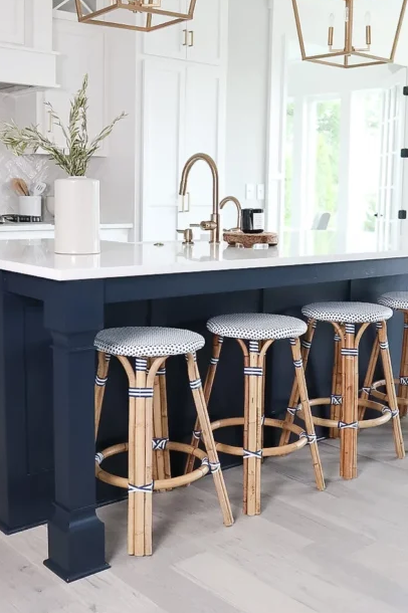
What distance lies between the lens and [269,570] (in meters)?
2.29

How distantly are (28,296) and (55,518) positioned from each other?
647 millimetres

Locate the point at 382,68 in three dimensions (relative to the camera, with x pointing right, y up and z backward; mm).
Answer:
(1698, 2263, -7405)

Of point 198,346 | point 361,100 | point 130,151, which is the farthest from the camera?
point 361,100

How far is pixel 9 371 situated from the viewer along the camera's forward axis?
97.3 inches

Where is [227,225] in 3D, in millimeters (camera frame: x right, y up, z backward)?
(182, 624, -6059)

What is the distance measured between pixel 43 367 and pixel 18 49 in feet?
9.43

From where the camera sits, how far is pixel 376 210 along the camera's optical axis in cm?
773

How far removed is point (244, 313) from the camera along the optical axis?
308cm

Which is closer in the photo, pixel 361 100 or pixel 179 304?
pixel 179 304

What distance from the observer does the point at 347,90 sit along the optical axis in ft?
25.9

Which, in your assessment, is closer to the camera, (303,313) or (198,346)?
(198,346)

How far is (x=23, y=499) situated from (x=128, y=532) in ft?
1.24

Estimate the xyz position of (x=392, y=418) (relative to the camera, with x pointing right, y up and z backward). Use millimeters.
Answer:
(780, -463, -3263)

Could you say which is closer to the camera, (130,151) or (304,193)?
(130,151)

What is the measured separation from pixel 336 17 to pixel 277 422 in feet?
15.1

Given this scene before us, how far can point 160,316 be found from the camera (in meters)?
2.85

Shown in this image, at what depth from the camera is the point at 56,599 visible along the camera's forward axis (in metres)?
2.13

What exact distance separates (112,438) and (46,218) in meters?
3.05

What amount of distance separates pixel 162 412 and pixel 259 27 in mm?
4071

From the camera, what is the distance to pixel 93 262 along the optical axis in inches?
89.8

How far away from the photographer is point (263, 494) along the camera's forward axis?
9.42ft

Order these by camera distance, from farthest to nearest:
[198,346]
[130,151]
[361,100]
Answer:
[361,100] > [130,151] > [198,346]
